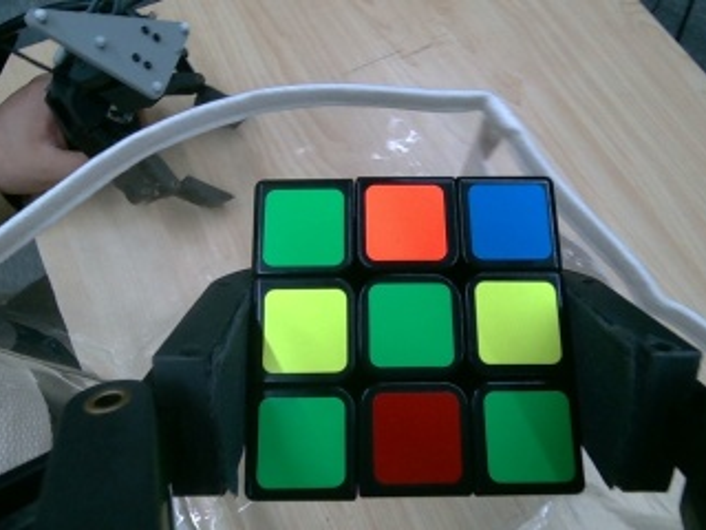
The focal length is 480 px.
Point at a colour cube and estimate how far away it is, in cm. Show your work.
Position in the image: (413, 403)
Edges: (406, 180), (414, 493)
Apparent span = sqrt((414 - 406)^2 + (493 - 180)^2) = 313 px
Real span ≈ 5.7 cm
Depth = focal length * real span / apparent span = 480 * 5.7 / 313 = 8.7 cm
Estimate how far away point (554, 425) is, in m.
0.08
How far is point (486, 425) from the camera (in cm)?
8.2
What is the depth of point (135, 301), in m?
0.36
